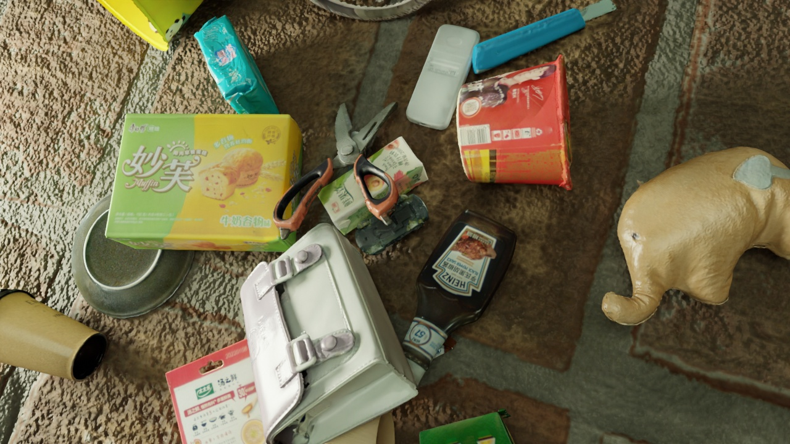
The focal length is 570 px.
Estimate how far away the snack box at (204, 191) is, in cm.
68.5
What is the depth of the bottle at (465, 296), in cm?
60.1
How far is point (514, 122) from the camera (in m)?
0.553
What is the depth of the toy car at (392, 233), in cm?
65.6
